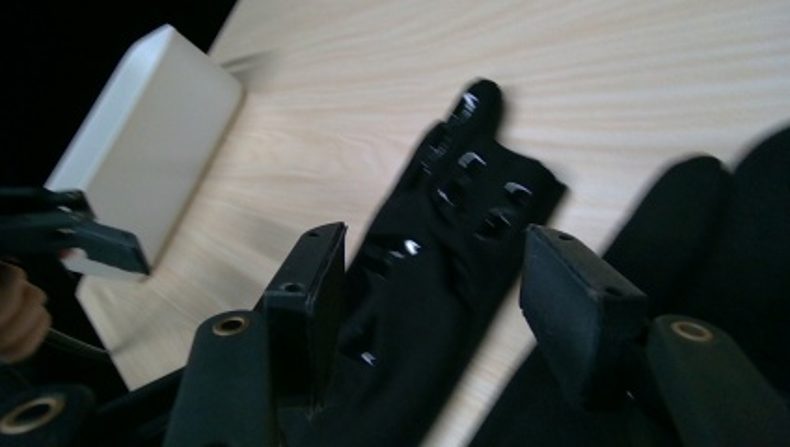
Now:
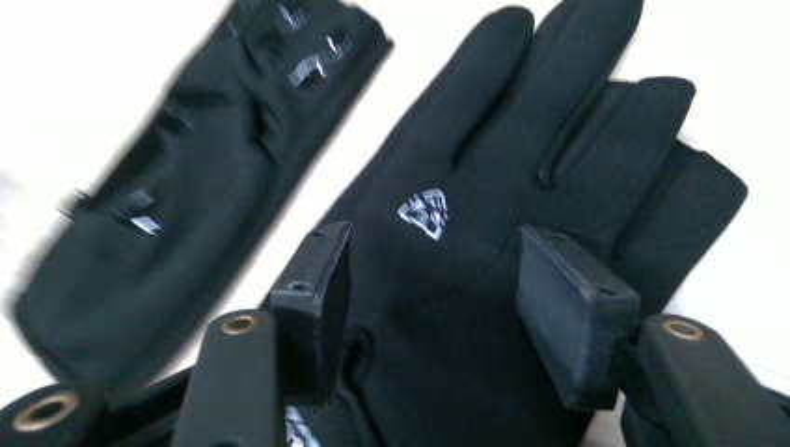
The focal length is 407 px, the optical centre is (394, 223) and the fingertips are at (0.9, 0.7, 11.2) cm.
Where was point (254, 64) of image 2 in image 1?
[441, 215]
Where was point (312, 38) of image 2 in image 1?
[490, 191]
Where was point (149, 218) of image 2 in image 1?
[368, 352]
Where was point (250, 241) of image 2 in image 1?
[452, 379]
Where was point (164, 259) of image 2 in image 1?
[383, 391]
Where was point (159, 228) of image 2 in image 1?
[375, 359]
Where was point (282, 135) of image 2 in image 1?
[472, 281]
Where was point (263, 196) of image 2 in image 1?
[460, 336]
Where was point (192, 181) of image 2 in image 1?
[399, 318]
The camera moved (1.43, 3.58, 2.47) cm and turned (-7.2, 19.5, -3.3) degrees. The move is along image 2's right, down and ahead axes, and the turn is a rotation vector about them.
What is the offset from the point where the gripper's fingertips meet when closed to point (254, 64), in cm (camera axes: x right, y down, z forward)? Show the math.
In image 1: (441, 215)
Lens distortion: small
Without the rotation = (441, 215) rotated by (7.2, -19.5, 3.3) degrees = (302, 161)
Parallax in y = 161 - 64 = 97 px
Pixels from centre = 161 - 223 = -62 px
Depth = (focal length * move down - pixels from centre * move ahead) / parallax = (407 * 3.58 - (-62) * 2.47) / 97 = (1457.06 - (-153.14)) / 97 = 1610.2 / 97 = 16.6 cm
Right of the camera = (x - centre x) * depth / focal length = (254 - 394) * 16.6 / 407 = -5.7 cm
Down from the camera = (y - centre y) * depth / focal length = (64 - 223) * 16.6 / 407 = -6.5 cm
Offset = (right, down, depth) - fingertips = (-5.7, -6.5, 16.6) - (0.9, 0.7, 11.2) = (-6.6, -7.2, 5.4) cm
If I closed now, would that point be between the fingertips? no
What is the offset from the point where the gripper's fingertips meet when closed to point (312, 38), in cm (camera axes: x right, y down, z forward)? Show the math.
In image 1: (490, 191)
Lens distortion: small
Without the rotation = (490, 191) rotated by (7.2, -19.5, 3.3) degrees = (353, 141)
Parallax in y = 141 - 38 = 103 px
Pixels from centre = 141 - 223 = -82 px
Depth = (focal length * move down - pixels from centre * move ahead) / parallax = (407 * 3.58 - (-82) * 2.47) / 103 = (1457.06 - (-202.54)) / 103 = 1659.6 / 103 = 16.1 cm
Right of the camera = (x - centre x) * depth / focal length = (312 - 394) * 16.1 / 407 = -3.2 cm
Down from the camera = (y - centre y) * depth / focal length = (38 - 223) * 16.1 / 407 = -7.3 cm
Offset = (right, down, depth) - fingertips = (-3.2, -7.3, 16.1) - (0.9, 0.7, 11.2) = (-4.1, -8.0, 4.9) cm
If I closed now, would that point be between the fingertips? no
